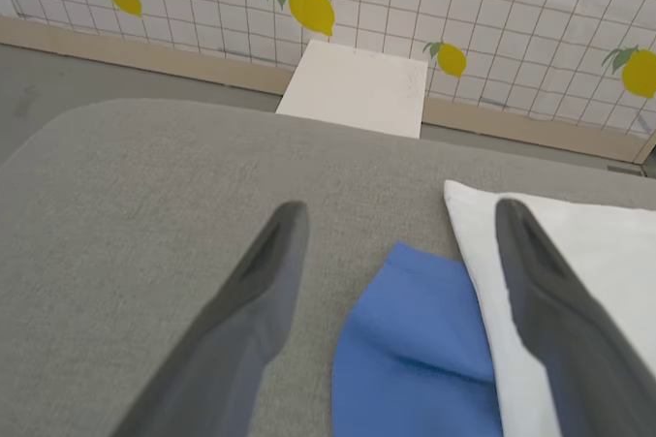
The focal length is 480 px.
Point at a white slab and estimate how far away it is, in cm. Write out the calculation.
Pixel: (356, 88)
Edge pixels: (292, 76), (423, 99)
Apparent size = √((423 - 292)² + (99 - 76)²) = 133 px
True size ≈ 21.1 cm
Depth = focal length · true size / apparent size = 480 · 21.1 / 133 = 76.2 cm
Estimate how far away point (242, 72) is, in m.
0.902
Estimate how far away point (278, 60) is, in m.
0.878
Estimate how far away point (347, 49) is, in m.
0.835
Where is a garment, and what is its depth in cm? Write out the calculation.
Pixel: (416, 413)
Edge pixels: (333, 398), (495, 394)
Apparent size = √((495 - 333)² + (398 - 394)²) = 162 px
True size ≈ 8.1 cm
Depth = focal length · true size / apparent size = 480 · 8.1 / 162 = 24.0 cm
